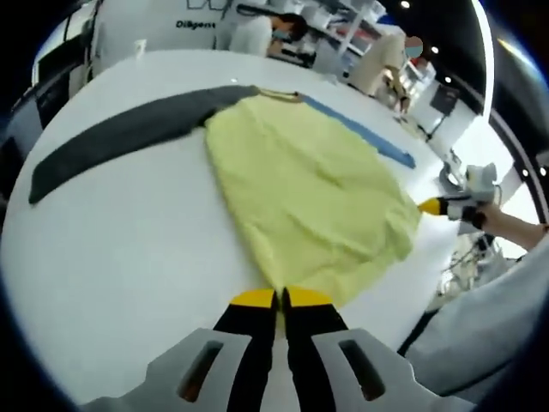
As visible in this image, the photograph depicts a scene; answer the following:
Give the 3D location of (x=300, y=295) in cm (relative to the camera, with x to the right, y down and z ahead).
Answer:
(1.2, 4.8, 9.2)

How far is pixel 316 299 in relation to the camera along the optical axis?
8.8cm

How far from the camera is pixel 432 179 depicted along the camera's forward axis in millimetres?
287

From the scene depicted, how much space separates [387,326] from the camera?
134 millimetres

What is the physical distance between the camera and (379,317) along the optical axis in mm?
144

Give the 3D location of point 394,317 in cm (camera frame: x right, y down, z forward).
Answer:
(12.4, 11.8, 14.0)

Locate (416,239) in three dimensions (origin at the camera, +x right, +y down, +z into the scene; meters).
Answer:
(0.190, 0.044, 0.196)

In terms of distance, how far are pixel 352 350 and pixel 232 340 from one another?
0.149 ft

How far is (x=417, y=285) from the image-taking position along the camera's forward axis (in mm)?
157

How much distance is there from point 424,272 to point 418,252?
0.029 meters

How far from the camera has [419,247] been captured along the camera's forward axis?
18.8 centimetres

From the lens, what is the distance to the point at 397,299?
153 mm

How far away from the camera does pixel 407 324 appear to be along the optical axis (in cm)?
13.0

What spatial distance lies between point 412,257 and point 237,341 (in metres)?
0.225

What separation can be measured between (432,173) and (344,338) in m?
0.431

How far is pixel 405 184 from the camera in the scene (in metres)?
0.269

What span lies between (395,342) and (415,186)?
10.62 inches
